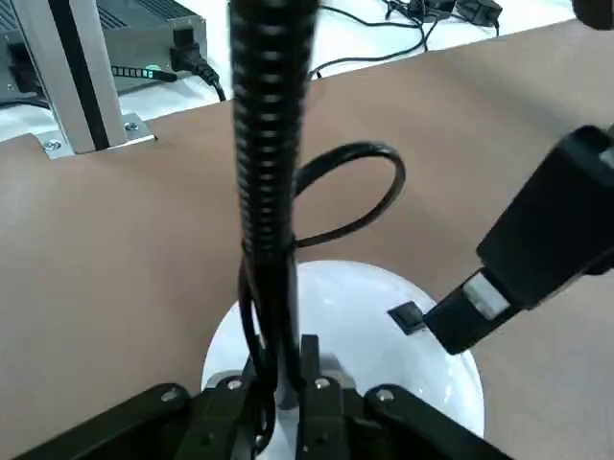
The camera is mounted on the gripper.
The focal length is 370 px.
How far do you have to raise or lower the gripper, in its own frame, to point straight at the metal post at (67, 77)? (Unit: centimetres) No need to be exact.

14cm up

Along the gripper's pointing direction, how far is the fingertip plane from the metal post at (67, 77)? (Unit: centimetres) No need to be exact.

around 10cm

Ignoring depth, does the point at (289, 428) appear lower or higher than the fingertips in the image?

lower

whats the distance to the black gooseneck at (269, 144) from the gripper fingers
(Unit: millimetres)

around 117mm

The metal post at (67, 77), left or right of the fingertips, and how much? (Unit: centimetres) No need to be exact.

15cm to the left

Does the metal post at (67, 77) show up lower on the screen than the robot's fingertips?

no

